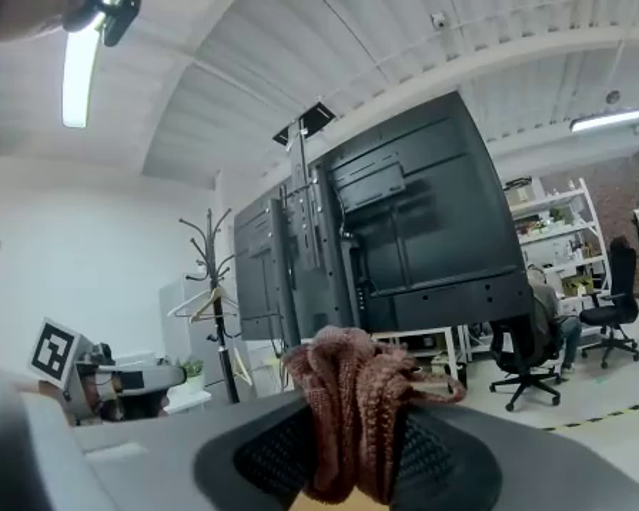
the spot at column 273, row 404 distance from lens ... 7 centimetres
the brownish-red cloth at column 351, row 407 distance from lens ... 8 centimetres
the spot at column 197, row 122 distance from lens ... 183 centimetres
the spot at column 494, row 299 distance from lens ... 39 centimetres
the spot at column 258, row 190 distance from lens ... 291 centimetres
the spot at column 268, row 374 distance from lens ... 200 centimetres
